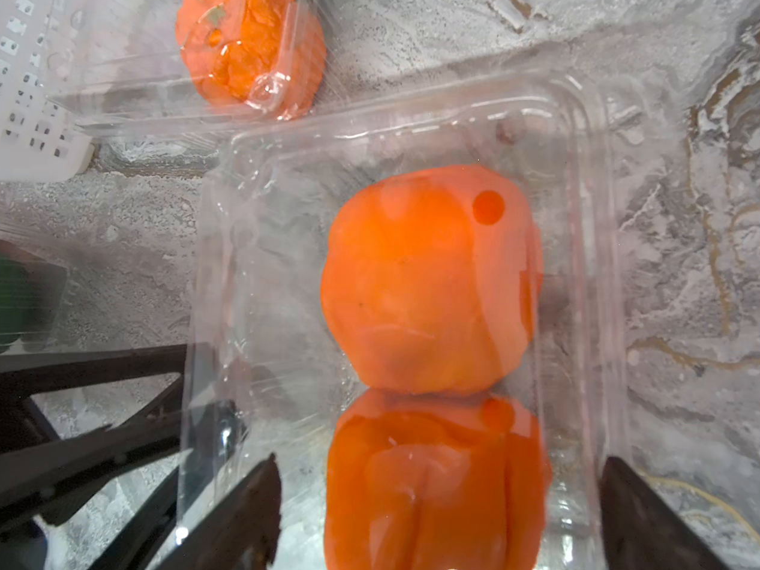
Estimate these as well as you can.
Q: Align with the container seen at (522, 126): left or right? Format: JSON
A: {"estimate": "right"}
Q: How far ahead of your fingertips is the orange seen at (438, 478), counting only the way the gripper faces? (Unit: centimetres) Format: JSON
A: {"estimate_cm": 0.8}
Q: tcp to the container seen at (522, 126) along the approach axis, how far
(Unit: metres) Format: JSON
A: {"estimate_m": 0.119}
